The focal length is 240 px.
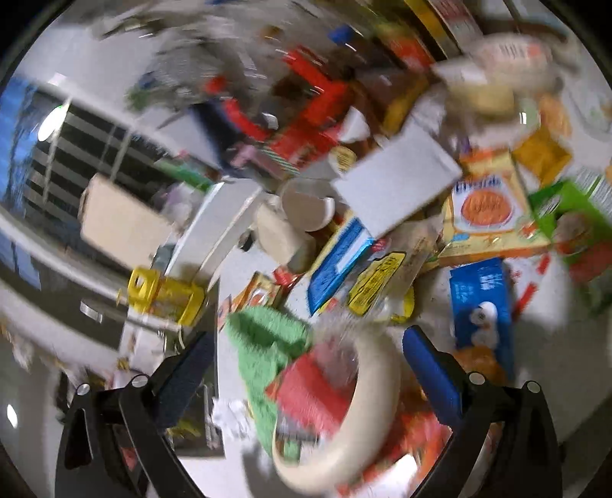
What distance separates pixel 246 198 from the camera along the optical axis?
1.716 feet

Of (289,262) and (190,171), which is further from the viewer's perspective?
(190,171)

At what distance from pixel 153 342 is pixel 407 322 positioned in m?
1.05

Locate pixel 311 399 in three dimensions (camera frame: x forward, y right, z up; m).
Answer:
(0.138, 0.002, -0.088)

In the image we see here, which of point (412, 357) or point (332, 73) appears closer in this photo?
point (412, 357)

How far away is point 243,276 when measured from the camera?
0.47 meters

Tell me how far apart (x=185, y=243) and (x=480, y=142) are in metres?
0.65

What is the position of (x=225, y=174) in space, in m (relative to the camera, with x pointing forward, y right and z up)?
(0.472, -0.184, 0.202)

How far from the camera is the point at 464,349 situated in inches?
4.45

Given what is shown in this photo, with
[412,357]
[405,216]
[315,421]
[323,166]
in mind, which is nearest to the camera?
[412,357]

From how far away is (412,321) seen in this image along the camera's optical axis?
18.3 centimetres

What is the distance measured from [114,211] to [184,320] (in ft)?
1.45

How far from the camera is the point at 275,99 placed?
0.29 m

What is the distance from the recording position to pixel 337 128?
278mm

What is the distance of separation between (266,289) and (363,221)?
208 millimetres

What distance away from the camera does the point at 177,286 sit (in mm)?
573

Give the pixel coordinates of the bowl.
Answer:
(367, 402)

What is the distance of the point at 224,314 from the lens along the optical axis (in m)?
0.46
